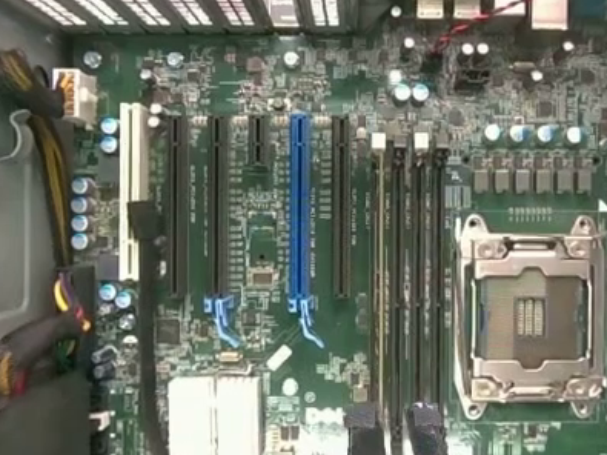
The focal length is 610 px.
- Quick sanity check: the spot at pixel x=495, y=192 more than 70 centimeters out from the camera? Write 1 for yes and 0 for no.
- 0
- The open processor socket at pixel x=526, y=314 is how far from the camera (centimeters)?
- 29.5 centimeters
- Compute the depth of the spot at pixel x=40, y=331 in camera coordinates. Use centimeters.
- 25.3 centimeters
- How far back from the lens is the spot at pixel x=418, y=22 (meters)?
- 0.291 meters
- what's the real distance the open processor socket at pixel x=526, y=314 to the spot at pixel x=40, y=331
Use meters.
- 0.220 meters
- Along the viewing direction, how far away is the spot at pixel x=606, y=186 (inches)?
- 11.6 inches
